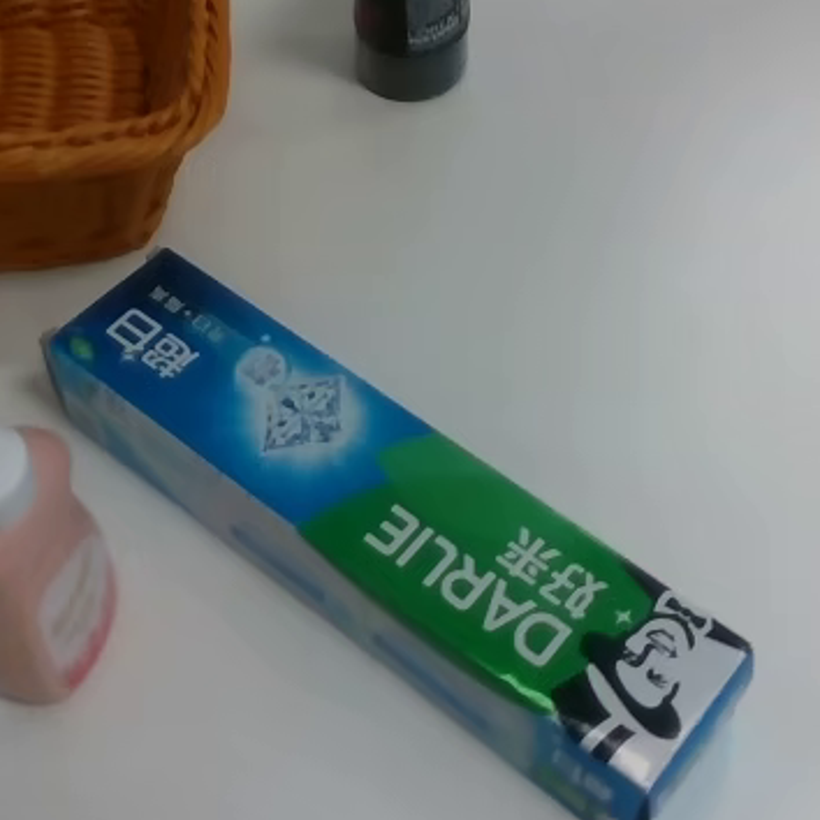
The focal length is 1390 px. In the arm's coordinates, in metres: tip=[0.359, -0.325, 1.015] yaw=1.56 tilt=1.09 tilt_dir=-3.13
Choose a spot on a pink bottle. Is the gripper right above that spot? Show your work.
Pink bottle: pixel (19, 561)
Going straight down, the gripper lands: below the picture
Gap right in the picture ≈ -0.101 m
Gap up in the picture ≈ 0.143 m
Picture right, in the arm's axes = (cos(yaw), sin(yaw)) = (cos(1.56), sin(1.56)) = (0.011, 1.000)
Picture up, in the arm's axes = (-sin(yaw), cos(yaw)) = (-1.000, 0.011)
Move = gap right · picture right + gap up · picture up = -0.101 · (0.011, 1.000) + 0.143 · (-1.000, 0.011) = (-0.144, -0.099) m
New position = tip + move = (0.359, -0.325) + (-0.144, -0.099) = (0.215, -0.424) m
Distance to move = √((-0.144)² + (-0.099)²) = 0.175 m
Lined up (within 0.02 m)? 0.175 ≥ 0.02, so no
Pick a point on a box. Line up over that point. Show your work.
Box: pixel (404, 543)
Going straight down, the gripper lands: below the picture
Gap right in the picture ≈ 0.000 m
Gap up in the picture ≈ 0.170 m
Picture right, in the arm's axes = (cos(yaw), sin(yaw)) = (cos(1.56), sin(1.56)) = (0.011, 1.000)
Picture up, in the arm's axes = (-sin(yaw), cos(yaw)) = (-1.000, 0.011)
Move = gap right · picture right + gap up · picture up = 0.000 · (0.011, 1.000) + 0.170 · (-1.000, 0.011) = (-0.170, 0.002) m
New position = tip + move = (0.359, -0.325) + (-0.170, 0.002) = (0.189, -0.323) m
Distance to move = √((-0.170)² + 0.002²) = 0.170 m
Lined up before moving (within 0.02 m)? 0.170 ≥ 0.02, so no
